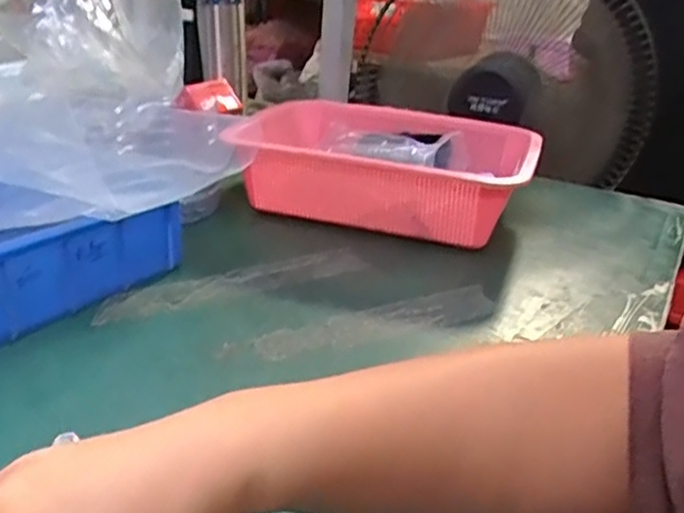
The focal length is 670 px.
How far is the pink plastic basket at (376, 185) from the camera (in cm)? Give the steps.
Opposite edges: (222, 131), (523, 185)
Actual size ≈ 31.8 cm
Size in the image = √((523 - 222)² + (185 - 131)²) = 306 px
Depth = focal length × actual size / size in the image = 670 × 31.8 / 306 = 69.6 cm
